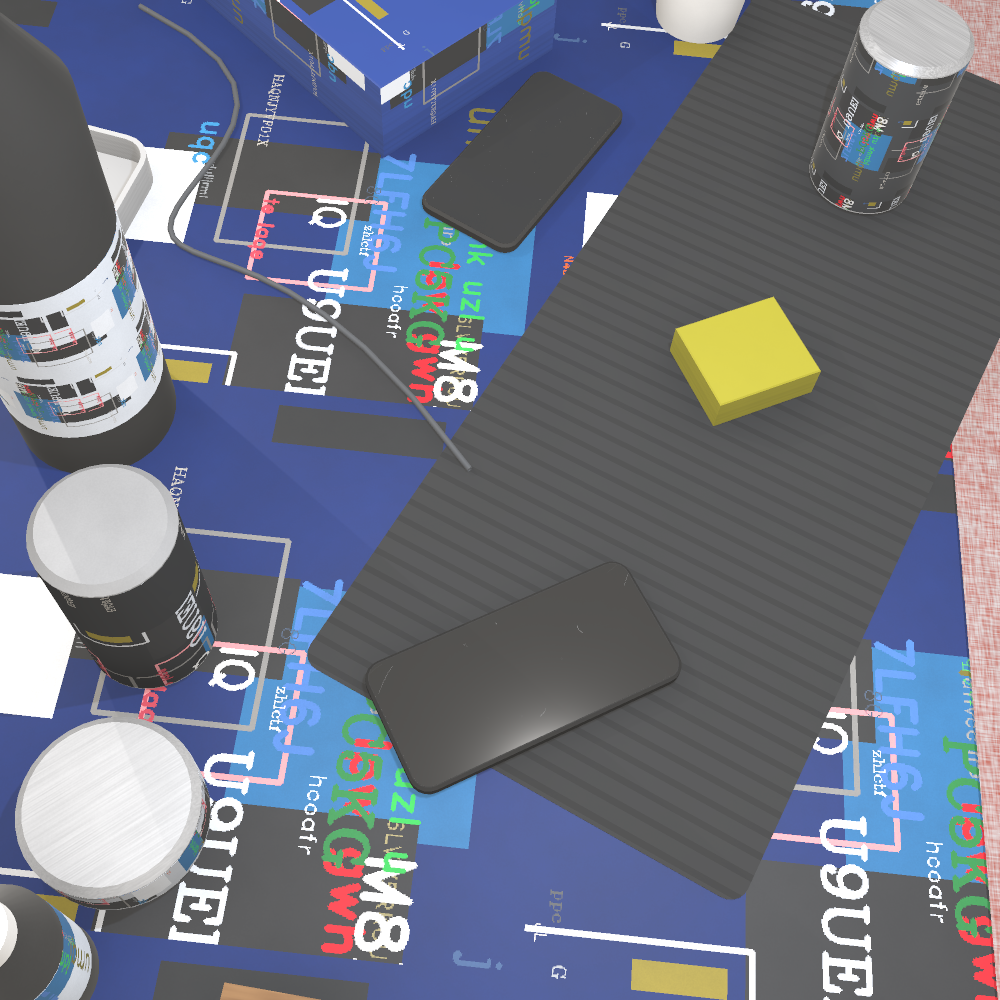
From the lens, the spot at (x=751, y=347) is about 74.3 centimetres away.
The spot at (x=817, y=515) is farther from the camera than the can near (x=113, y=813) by 12.9 centimetres.
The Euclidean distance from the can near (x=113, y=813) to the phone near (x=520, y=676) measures 20.7 centimetres.
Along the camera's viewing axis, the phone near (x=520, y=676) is 65.8 centimetres out.
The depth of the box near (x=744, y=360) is 73.9 centimetres.
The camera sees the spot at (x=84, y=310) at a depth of 60.0 centimetres.
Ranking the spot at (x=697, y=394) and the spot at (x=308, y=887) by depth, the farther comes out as the spot at (x=697, y=394).
